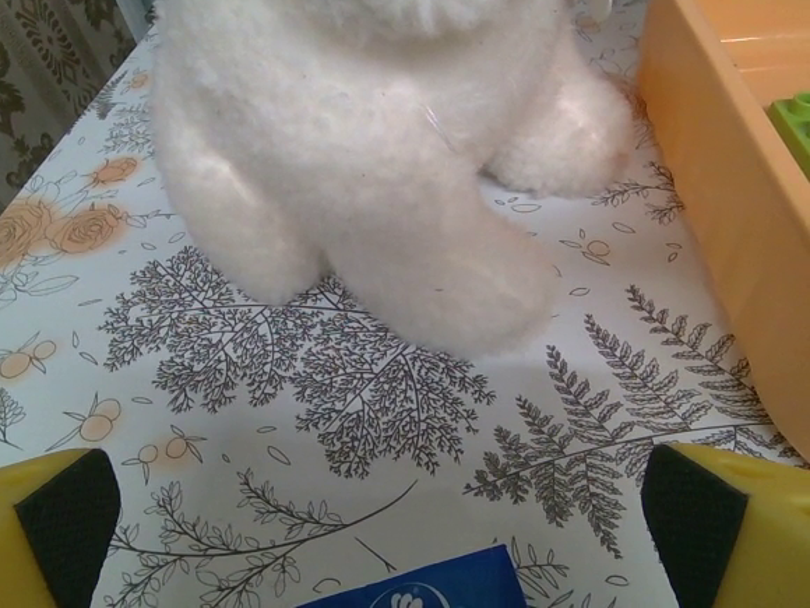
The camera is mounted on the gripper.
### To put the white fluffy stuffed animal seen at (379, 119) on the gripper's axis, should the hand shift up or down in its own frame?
Up

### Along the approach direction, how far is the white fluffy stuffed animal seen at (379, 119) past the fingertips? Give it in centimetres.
5.5 cm

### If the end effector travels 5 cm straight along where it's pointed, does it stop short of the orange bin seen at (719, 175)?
Yes

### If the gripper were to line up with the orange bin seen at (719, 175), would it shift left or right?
Right

